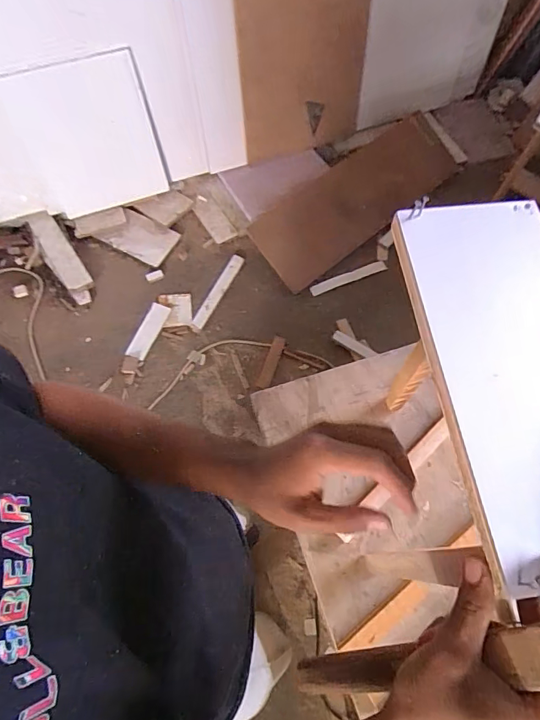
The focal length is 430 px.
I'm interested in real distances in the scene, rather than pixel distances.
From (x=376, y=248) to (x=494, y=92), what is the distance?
1096 mm

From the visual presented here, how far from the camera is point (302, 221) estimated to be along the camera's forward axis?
6.166ft

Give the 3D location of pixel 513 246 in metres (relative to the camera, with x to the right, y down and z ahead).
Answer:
(0.221, -0.101, 0.387)

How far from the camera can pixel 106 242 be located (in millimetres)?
1801

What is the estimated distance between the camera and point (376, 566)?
2.169 ft

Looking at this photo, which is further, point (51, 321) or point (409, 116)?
point (409, 116)

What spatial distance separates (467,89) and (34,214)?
6.787 feet

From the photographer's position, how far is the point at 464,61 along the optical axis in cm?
217.8

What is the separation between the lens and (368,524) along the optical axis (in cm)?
30.1

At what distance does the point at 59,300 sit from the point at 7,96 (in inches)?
27.24

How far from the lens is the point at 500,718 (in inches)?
8.55

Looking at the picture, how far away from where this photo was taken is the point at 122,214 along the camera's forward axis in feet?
6.035

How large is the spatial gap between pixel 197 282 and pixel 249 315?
9.55 inches

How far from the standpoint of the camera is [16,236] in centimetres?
180.2

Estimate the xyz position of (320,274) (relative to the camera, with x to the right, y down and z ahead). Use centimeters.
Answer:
(21.6, -34.8, 180.4)

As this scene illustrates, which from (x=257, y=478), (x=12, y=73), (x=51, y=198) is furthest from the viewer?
(x=51, y=198)

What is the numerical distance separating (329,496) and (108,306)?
1.317m

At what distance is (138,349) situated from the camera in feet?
5.426

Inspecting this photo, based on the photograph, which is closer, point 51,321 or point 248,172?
point 51,321

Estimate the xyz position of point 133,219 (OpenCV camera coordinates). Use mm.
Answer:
(-547, -561, 1838)

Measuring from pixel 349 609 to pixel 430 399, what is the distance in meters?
0.381

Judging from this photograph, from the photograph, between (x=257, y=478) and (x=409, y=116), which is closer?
(x=257, y=478)

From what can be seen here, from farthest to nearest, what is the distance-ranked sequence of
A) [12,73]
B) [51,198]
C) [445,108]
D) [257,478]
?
[445,108] > [51,198] > [12,73] > [257,478]
